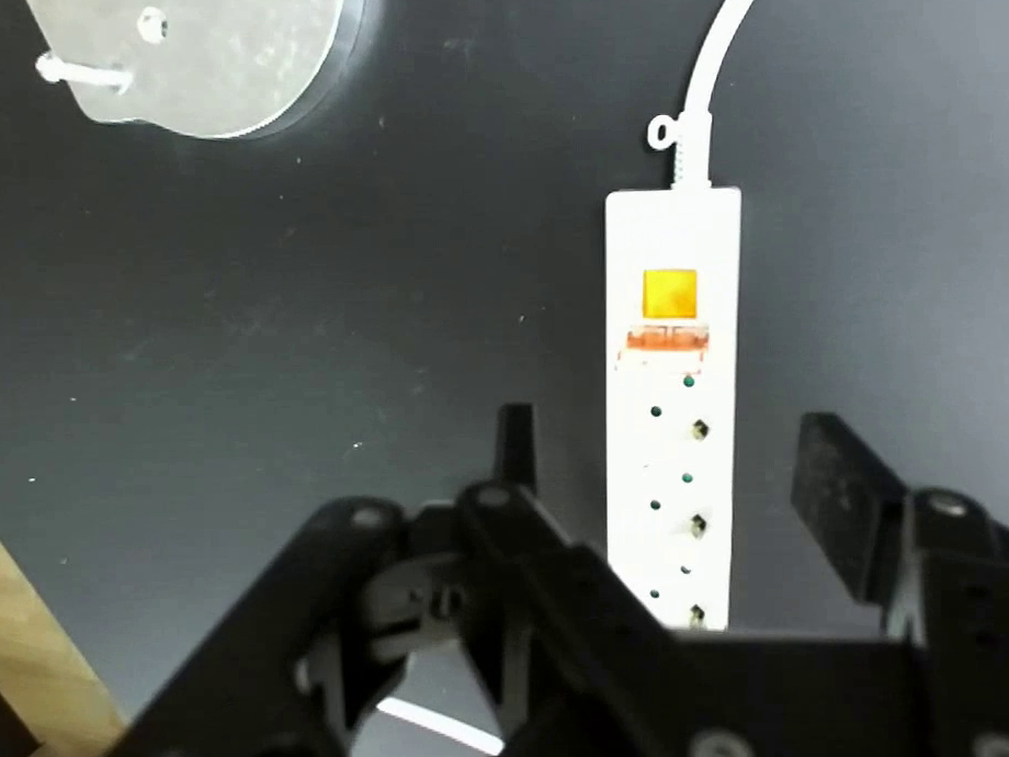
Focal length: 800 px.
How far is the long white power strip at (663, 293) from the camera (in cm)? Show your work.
Actual size ~ 5.5 cm
Endpoints: (605, 290), (737, 298)
Size in the image = sqrt((737 - 605)**2 + (298 - 290)**2) = 132 px
Distance from the camera = focal length * actual size / size in the image = 800 * 5.5 / 132 = 33.3 cm
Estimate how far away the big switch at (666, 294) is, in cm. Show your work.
Actual size ~ 2.2 cm
Endpoints: (643, 294), (696, 294)
Size in the image = 696 - 643 = 53 px
Distance from the camera = focal length * actual size / size in the image = 800 * 2.2 / 53 = 33.2 cm
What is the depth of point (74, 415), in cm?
46.8
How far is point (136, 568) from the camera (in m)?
0.480
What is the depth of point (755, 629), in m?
0.370
